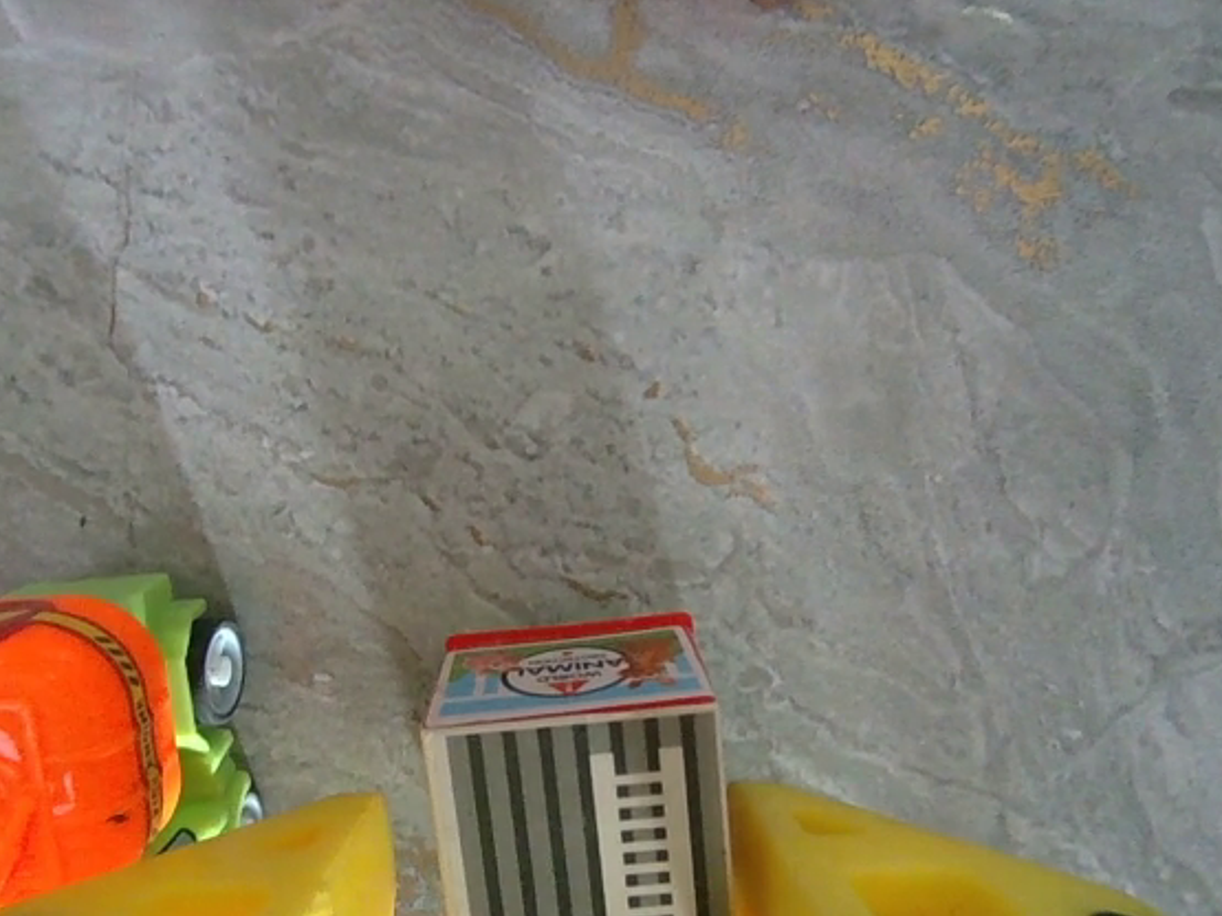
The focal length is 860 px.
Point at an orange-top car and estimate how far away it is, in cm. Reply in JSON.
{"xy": [29, 756], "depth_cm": 7.6}
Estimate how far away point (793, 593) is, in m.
0.108
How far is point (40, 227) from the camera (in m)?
0.104
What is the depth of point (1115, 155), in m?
0.099
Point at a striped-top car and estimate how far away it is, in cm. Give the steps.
Pixel: (591, 767)
Edge pixels: (437, 833), (726, 802)
Span in pixels = √((726 − 437)² + (833 − 802)²) = 291 px
Real span ≈ 2.5 cm
Depth = focal length × real span ÷ span in pixels = 860 × 2.5 ÷ 291 = 7.4 cm
